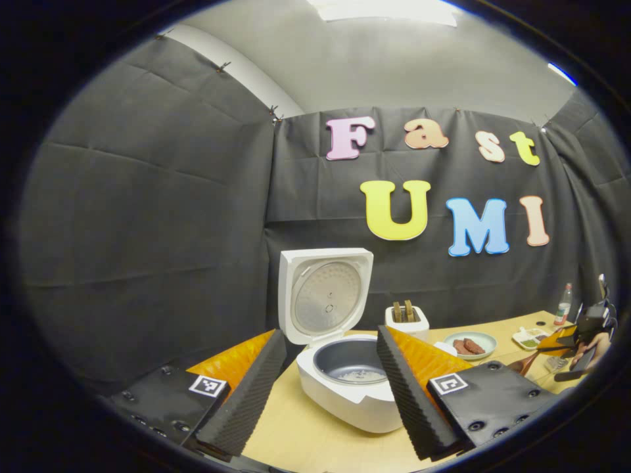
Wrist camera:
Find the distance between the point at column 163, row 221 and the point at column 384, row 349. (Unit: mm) 803
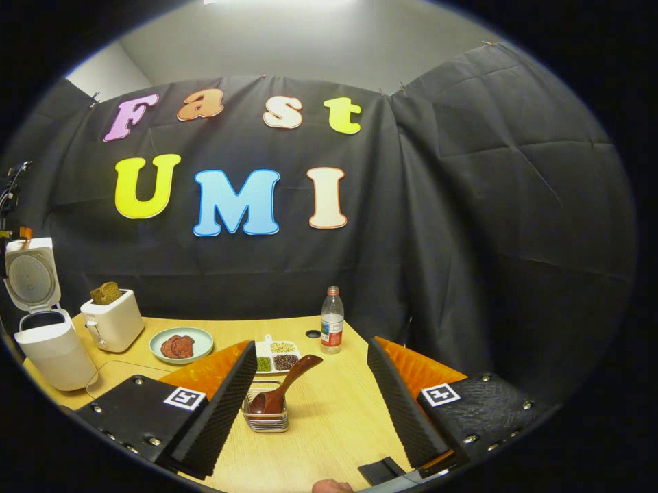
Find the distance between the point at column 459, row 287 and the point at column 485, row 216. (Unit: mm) 306
